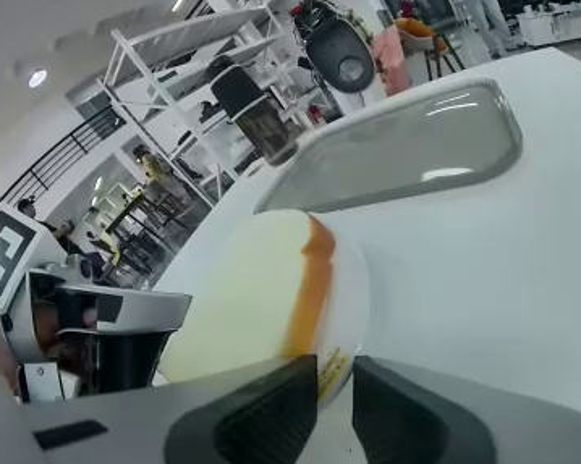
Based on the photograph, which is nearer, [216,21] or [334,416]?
[334,416]

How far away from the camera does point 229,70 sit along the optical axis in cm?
44.1

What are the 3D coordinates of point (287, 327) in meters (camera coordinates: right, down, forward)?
(-0.002, 0.045, 0.113)

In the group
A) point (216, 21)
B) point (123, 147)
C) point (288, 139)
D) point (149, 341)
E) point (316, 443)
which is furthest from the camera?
point (123, 147)

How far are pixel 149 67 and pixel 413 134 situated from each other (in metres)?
2.756

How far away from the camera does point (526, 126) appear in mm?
162

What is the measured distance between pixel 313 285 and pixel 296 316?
1.7 cm

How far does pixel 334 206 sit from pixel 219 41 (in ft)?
11.671

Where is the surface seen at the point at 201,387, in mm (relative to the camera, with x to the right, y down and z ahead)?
(-32, 52, 74)

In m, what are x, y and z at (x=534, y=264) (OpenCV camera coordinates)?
(0.140, 0.019, 0.098)

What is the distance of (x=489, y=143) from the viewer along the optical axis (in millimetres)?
179

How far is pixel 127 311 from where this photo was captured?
0.502 ft

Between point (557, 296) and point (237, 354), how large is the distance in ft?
0.574

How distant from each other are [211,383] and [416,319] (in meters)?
0.118

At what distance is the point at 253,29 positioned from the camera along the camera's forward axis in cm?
282.9

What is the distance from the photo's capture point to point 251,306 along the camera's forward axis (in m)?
0.130

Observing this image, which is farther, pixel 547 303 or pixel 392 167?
pixel 392 167

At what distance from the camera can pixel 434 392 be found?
60 millimetres

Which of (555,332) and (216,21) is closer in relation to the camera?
(555,332)

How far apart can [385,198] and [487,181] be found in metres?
0.096

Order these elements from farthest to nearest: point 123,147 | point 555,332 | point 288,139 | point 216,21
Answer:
point 123,147 > point 216,21 > point 288,139 > point 555,332

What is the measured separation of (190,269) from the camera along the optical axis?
45.5cm

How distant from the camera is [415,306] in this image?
137 millimetres
